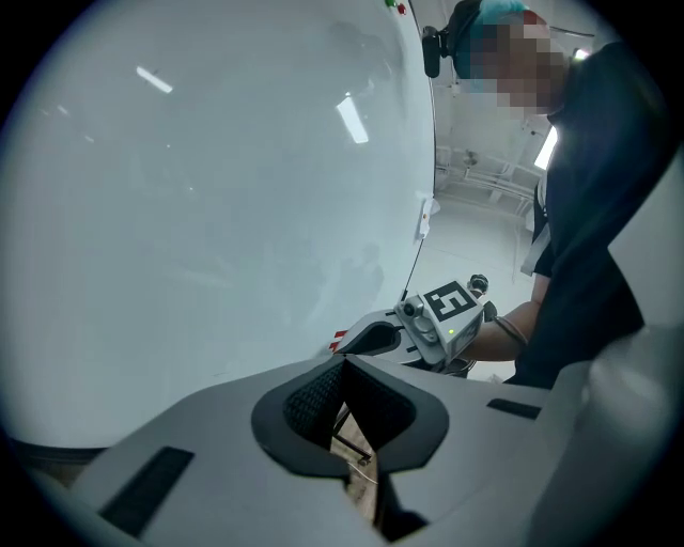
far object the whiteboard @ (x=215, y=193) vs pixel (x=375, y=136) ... pixel (x=375, y=136)
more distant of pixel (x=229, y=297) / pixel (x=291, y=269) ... pixel (x=291, y=269)
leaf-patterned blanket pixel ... not found
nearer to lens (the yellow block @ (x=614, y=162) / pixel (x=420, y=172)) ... no yellow block visible
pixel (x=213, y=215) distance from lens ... 71 mm
